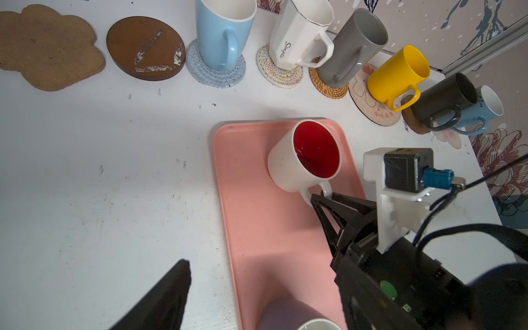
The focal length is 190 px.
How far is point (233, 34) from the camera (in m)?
0.243
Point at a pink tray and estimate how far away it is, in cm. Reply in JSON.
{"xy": [279, 251], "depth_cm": 28.1}
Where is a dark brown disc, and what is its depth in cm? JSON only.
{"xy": [145, 46], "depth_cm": 29.3}
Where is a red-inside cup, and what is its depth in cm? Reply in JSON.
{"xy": [314, 142], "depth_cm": 29.5}
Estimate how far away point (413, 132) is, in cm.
49.3
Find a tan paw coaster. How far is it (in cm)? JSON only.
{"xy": [48, 49], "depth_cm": 25.1}
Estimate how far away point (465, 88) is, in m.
0.448
